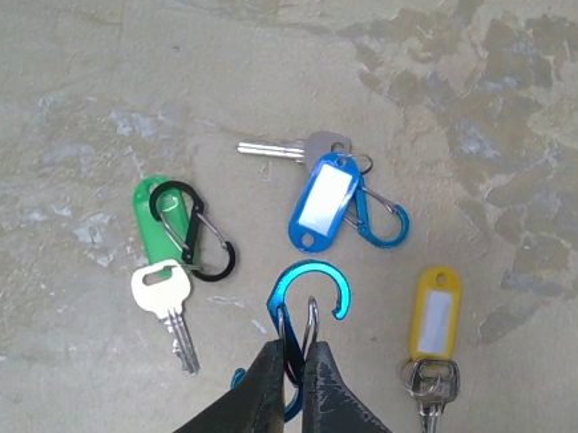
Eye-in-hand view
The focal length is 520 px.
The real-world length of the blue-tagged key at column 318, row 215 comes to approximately 4.8cm.
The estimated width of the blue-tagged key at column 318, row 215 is 2.2cm.
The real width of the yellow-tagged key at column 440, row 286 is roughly 2.1cm.
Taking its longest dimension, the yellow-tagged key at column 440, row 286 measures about 4.3cm.
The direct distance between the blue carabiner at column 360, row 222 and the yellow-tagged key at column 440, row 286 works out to 4.9cm.
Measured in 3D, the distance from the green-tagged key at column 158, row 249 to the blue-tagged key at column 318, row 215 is 7.4cm.
